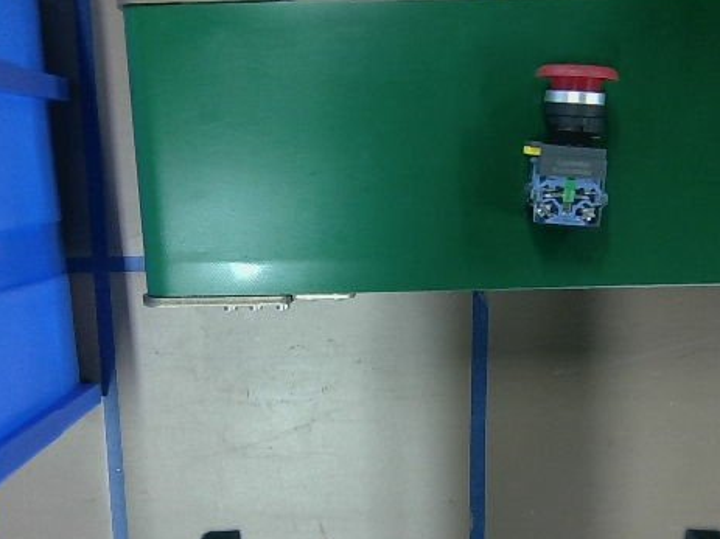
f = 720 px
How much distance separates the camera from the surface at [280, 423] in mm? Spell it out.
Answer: Four hundred seventy-six millimetres
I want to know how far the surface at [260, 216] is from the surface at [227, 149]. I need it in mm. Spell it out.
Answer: Thirty-eight millimetres
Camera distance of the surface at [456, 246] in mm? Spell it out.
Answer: Three hundred eighty-two millimetres
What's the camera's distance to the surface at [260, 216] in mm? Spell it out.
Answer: Three hundred eighty-eight millimetres
